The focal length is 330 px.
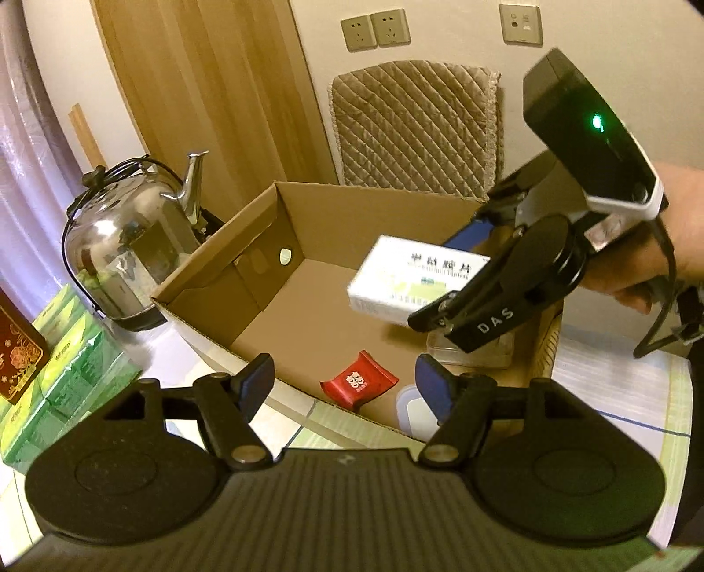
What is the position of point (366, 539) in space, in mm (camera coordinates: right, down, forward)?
(3, 40, 39)

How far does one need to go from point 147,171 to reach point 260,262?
0.798 ft

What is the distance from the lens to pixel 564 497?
0.04 m

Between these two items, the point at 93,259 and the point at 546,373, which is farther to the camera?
the point at 93,259

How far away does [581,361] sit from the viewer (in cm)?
26.5

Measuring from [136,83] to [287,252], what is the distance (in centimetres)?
44.4

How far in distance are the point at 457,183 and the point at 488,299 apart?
0.61 m

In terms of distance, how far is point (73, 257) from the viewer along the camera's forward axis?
368mm

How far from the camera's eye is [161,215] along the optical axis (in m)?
0.43

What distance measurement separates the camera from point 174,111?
1.694ft

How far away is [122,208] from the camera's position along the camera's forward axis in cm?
39.3

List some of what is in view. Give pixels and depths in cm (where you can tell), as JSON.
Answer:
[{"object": "quilted chair cushion", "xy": [414, 127], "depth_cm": 68.0}, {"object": "open cardboard box", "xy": [229, 281], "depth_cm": 36.9}, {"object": "small red sweet packet", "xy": [359, 381], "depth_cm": 29.7}, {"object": "clear plastic tub", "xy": [473, 357]}, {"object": "steel kettle", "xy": [132, 246], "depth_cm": 40.6}]

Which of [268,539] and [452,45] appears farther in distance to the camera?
[452,45]

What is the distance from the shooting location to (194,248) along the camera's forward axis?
0.51m

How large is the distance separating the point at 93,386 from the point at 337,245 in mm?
382

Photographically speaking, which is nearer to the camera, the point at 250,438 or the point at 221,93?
the point at 250,438

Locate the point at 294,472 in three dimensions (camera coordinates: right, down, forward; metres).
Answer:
(-0.010, 0.037, 0.055)

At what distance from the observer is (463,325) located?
163 millimetres
